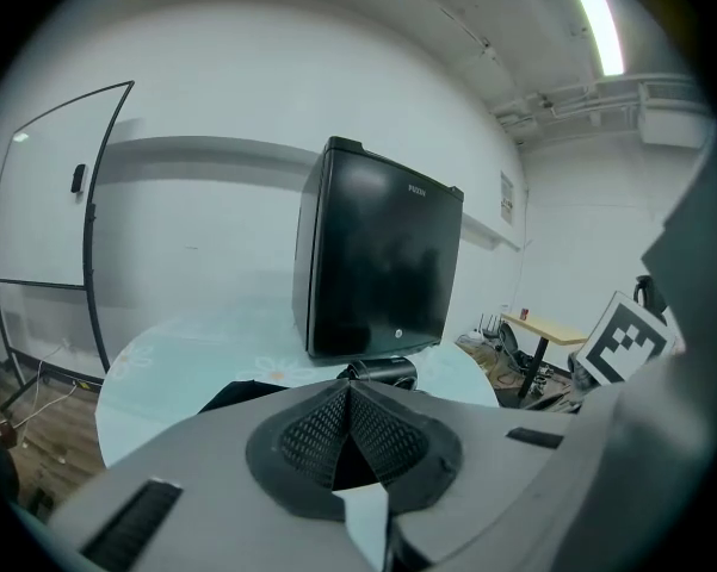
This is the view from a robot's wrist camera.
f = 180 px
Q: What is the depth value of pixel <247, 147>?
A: 609mm.
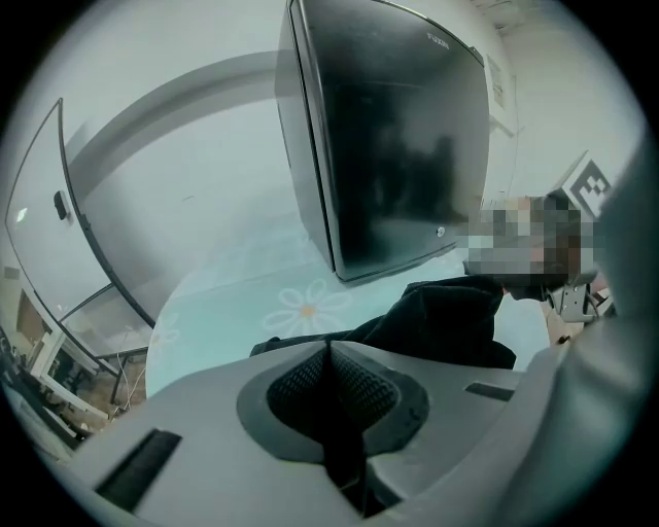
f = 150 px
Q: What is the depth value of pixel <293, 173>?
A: 392mm.
